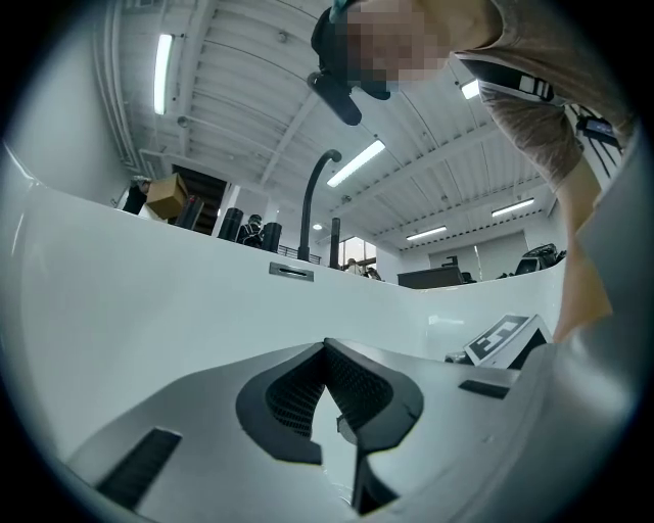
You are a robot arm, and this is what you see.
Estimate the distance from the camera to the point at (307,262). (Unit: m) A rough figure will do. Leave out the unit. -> 0.4
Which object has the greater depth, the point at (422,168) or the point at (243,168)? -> point at (243,168)
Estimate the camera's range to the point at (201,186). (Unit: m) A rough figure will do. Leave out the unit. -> 2.6
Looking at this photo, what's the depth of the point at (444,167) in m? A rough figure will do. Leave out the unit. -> 2.2
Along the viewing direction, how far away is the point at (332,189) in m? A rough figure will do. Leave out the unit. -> 3.2
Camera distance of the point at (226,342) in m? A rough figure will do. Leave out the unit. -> 0.2
